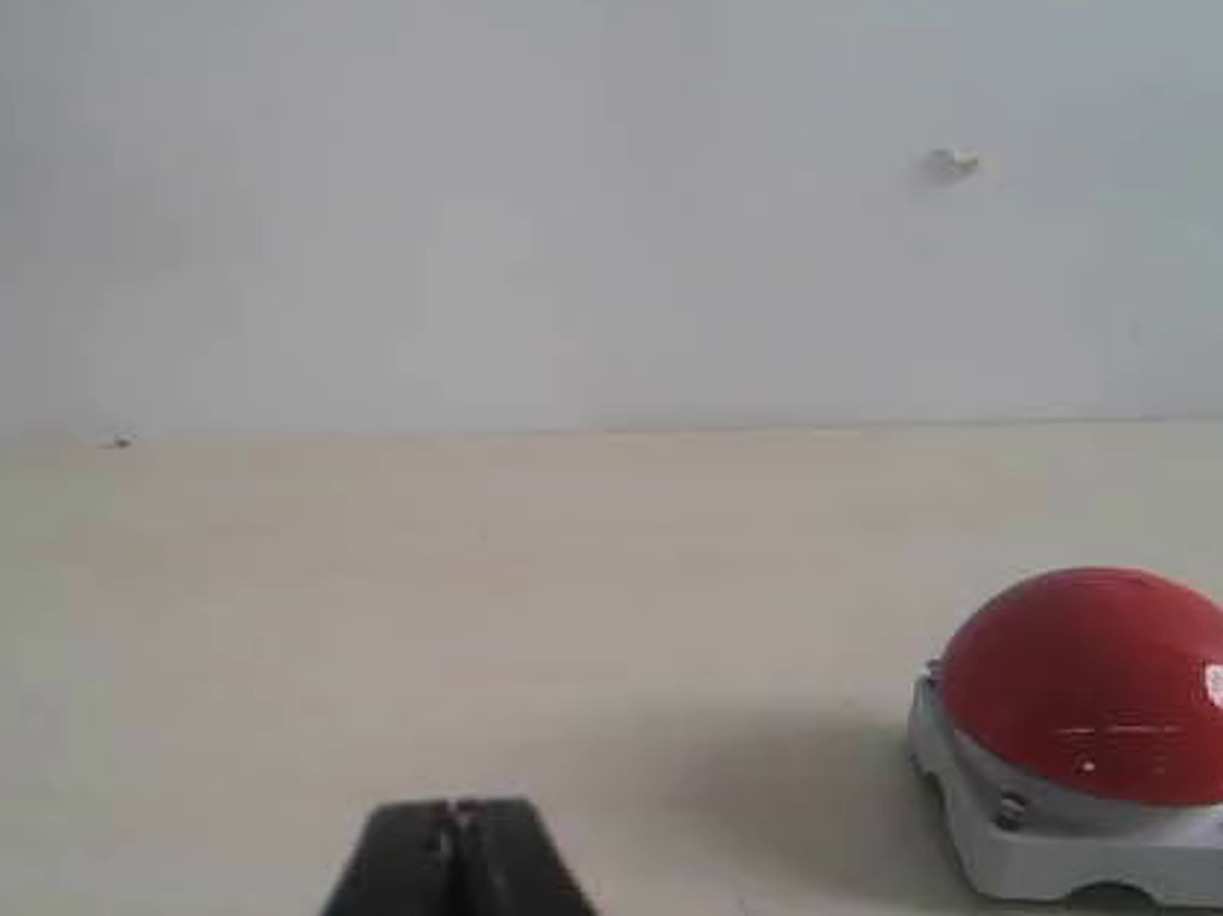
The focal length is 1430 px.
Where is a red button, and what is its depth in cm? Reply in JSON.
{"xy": [1119, 692], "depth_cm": 38.5}
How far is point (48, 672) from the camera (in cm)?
54.0
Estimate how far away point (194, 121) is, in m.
0.64
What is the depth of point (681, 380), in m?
0.68
